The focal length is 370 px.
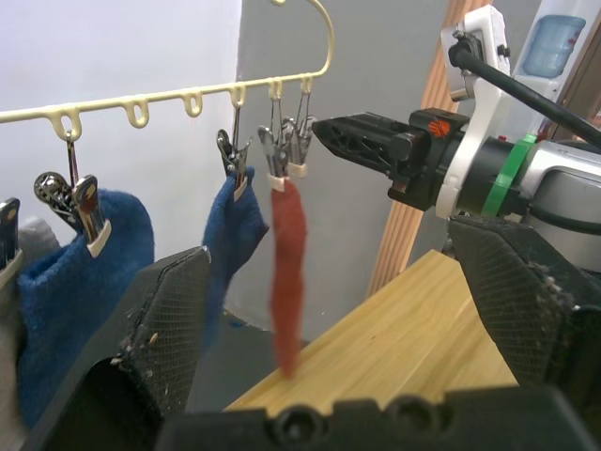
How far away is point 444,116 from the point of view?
222 mm

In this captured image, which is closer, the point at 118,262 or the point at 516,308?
the point at 516,308

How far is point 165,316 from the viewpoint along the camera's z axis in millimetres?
75

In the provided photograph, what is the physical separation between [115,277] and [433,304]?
0.401 metres

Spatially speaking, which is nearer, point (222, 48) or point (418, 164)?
point (418, 164)

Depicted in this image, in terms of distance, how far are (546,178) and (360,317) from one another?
292 millimetres

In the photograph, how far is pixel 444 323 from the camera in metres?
0.456

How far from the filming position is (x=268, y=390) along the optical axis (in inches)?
12.95

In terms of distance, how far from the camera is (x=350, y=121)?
0.778ft

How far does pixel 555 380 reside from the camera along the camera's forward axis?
0.066 meters

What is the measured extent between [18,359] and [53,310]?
0.093ft

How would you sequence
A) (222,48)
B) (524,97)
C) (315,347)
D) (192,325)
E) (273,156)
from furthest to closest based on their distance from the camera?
1. (222,48)
2. (315,347)
3. (273,156)
4. (524,97)
5. (192,325)

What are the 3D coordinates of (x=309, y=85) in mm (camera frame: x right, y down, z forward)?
(2, -88, 236)

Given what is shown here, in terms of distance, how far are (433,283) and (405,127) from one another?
0.364 meters

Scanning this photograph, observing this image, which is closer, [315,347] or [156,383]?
[156,383]

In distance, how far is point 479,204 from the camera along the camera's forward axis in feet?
0.686

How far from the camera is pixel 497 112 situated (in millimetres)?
204

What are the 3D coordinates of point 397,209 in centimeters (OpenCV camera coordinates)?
(13.1, -1.9, 52.9)

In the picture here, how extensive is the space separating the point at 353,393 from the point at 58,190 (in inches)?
11.54

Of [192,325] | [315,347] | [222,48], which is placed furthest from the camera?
[222,48]

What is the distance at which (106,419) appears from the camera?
62 millimetres

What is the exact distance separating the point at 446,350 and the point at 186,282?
39.7cm

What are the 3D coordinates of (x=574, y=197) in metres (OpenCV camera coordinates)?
(0.132, -0.012, 0.181)
